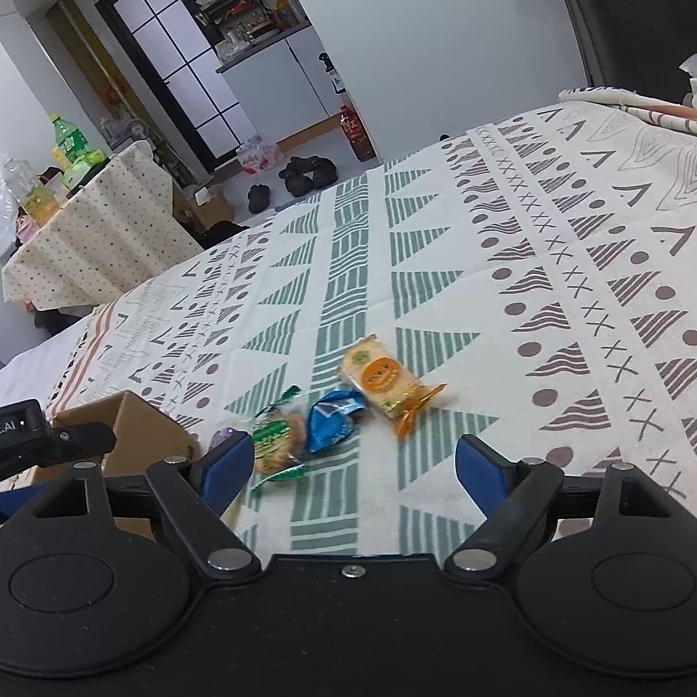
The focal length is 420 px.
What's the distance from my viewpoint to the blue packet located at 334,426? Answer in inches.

11.8in

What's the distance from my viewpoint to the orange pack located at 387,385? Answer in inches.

11.5in

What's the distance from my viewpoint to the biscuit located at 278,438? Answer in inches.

11.8in

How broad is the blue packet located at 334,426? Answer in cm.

4.8cm

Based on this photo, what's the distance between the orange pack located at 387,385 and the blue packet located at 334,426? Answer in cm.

5.0cm

